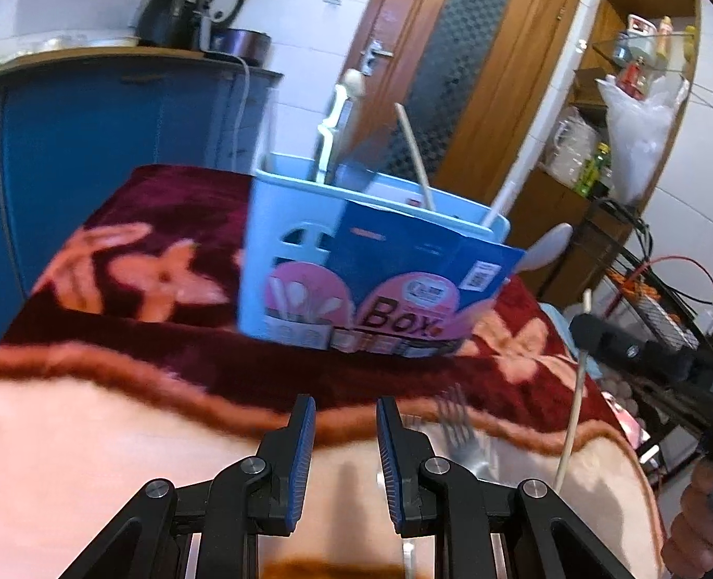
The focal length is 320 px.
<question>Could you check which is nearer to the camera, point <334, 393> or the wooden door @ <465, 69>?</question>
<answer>point <334, 393></answer>
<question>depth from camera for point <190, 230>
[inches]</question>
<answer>10.9 in</answer>
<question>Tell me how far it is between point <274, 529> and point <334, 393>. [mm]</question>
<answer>127 mm</answer>
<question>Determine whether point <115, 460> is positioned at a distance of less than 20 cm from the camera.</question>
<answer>yes</answer>
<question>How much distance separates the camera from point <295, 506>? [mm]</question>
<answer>65 mm</answer>
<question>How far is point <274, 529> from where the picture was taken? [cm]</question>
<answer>5.8 cm</answer>
